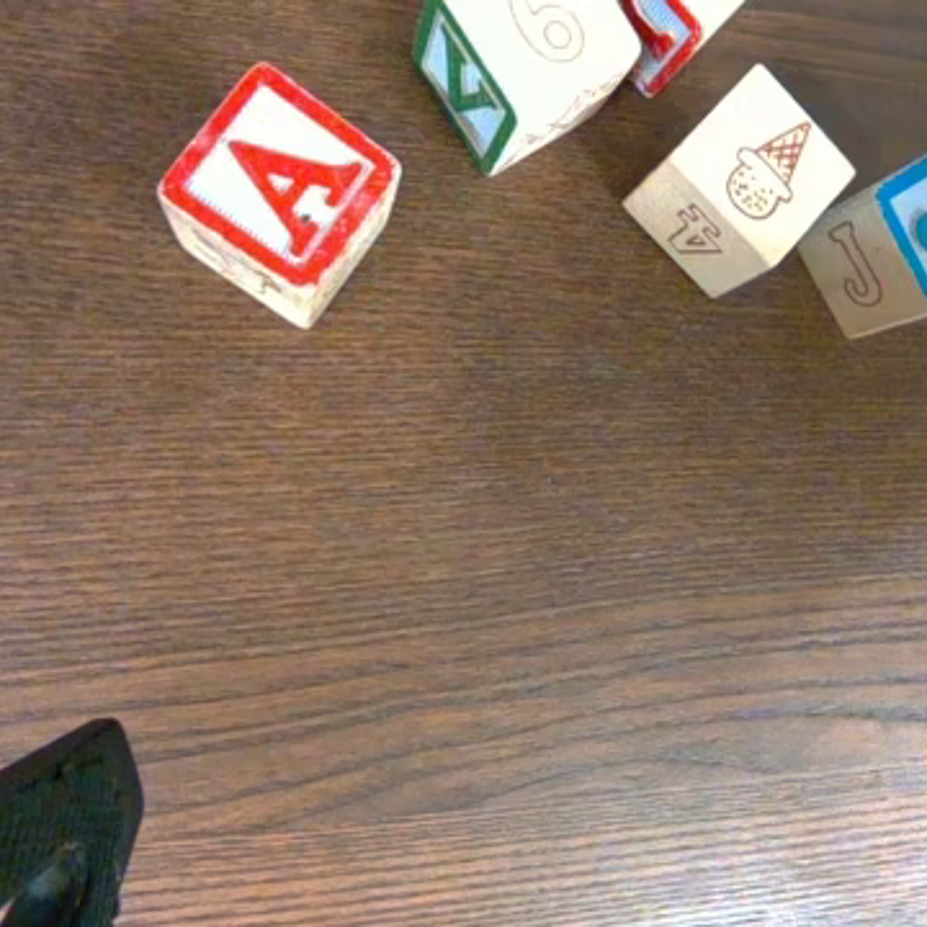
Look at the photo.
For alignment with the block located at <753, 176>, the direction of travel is right.
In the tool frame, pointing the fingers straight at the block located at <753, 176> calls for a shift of 4.0cm right and 5.1cm up.
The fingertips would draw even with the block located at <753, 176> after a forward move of 10.3cm.
